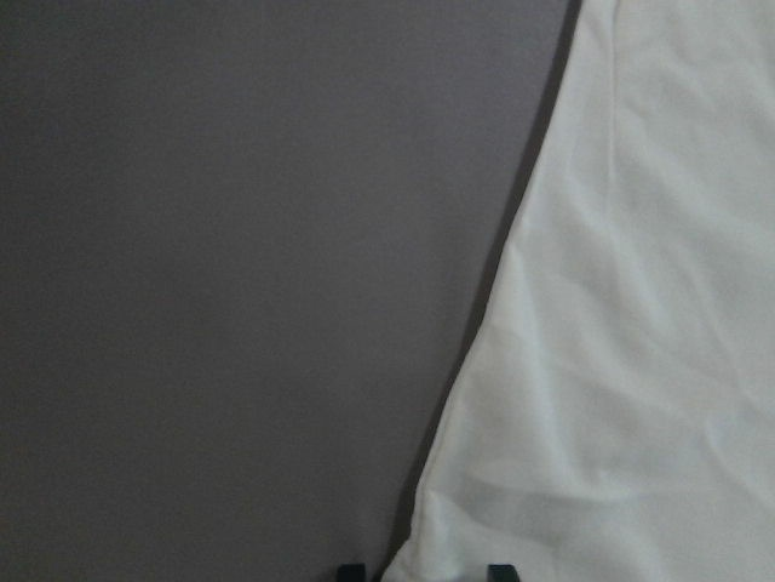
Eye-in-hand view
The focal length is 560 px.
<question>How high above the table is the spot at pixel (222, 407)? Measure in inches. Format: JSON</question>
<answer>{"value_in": 0.0}</answer>
